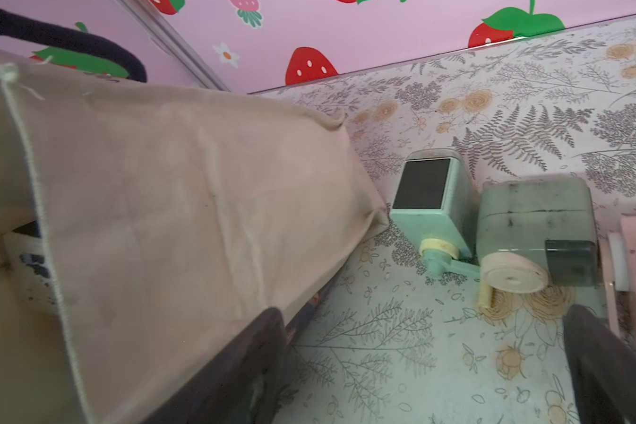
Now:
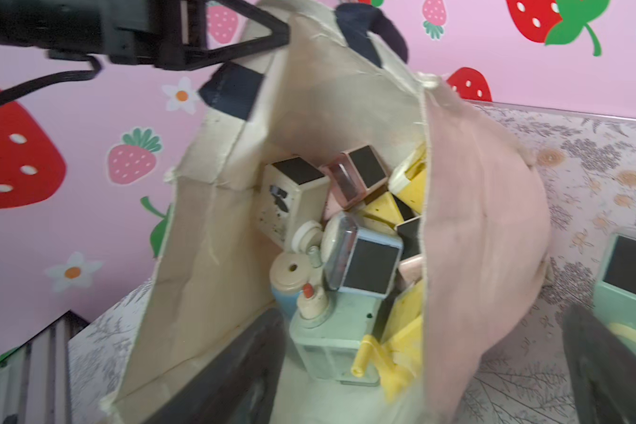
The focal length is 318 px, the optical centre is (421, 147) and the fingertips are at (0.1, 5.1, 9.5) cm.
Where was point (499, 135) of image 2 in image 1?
[258, 106]
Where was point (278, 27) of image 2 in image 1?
out of view
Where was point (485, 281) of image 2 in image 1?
[240, 260]
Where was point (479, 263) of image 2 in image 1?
[216, 246]
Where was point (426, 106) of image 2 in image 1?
[20, 103]
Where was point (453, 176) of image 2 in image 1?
[116, 170]
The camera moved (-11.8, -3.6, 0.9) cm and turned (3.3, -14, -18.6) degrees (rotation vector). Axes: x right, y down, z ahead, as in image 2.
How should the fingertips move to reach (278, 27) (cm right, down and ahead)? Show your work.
Match in image 1: out of view, so can't triangulate
Estimated depth ≈ 25.1 cm
Right of the camera ≈ -11.3 cm
Down from the camera ≈ -8.8 cm
From the fingertips = (right, down, depth) − fingertips = (-11.3, -8.8, 25.1) − (0.1, 5.1, 9.5) = (-11.4, -13.9, 15.6) cm
Is that point where the fingertips would close? no
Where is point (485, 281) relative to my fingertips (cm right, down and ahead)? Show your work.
Match in image 1: (240, 260)
Lens distortion: small
Without the rotation = (240, 260) rotated by (-3.3, 14, 18.6) degrees = (303, 221)
Parallax in x = 303 − 485 = -182 px
Pixels from centre = 303 − 421 = -118 px
Depth = (focal length × move right − pixels from centre × move ahead) ÷ parallax = (318 × (-11.8) − (-118) × 0.9) ÷ (-182) = (-3752.4 − (-106.2)) ÷ (-182) = -3646.2 ÷ (-182) = 20.0 cm
Right of the camera ≈ 4.0 cm
Down from the camera ≈ 7.9 cm
From the fingertips = (right, down, depth) − fingertips = (4.0, 7.9, 20.0) − (0.1, 5.1, 9.5) = (3.9, 2.8, 10.5) cm
Is that point where the fingertips would close? no
